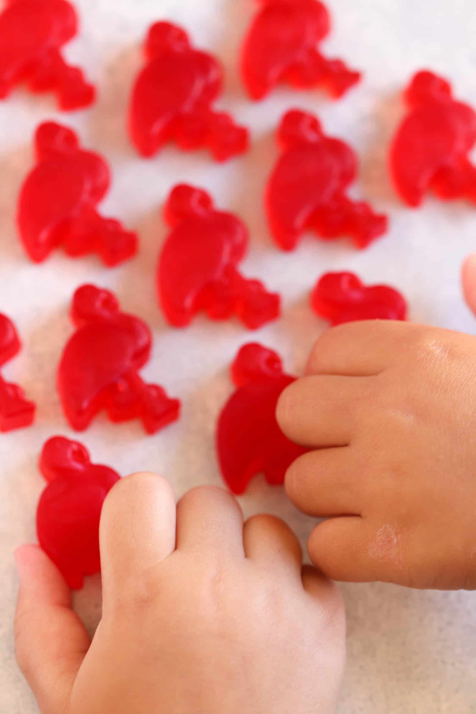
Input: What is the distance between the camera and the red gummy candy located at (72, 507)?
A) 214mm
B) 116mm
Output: A
